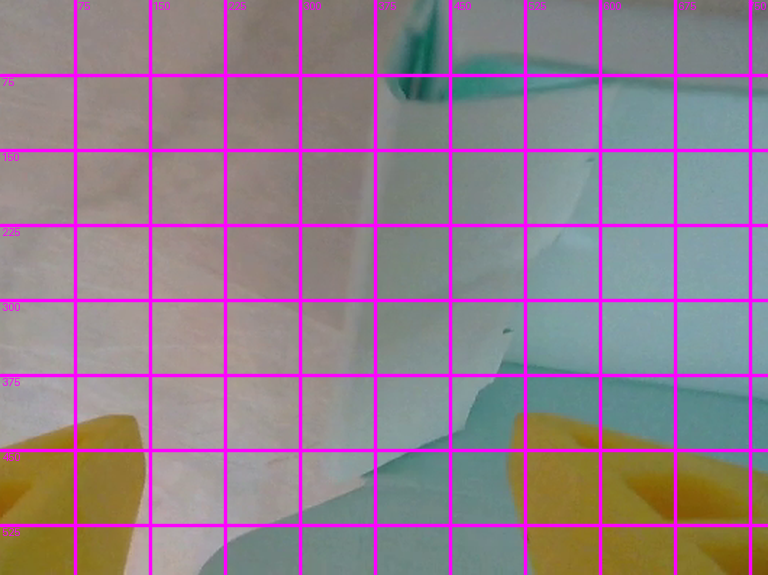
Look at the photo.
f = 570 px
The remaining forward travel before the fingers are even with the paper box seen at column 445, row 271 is 1.6 cm.
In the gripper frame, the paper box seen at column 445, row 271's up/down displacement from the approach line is 2.4 cm up.
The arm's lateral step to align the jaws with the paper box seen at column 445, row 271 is 2.0 cm to the right.
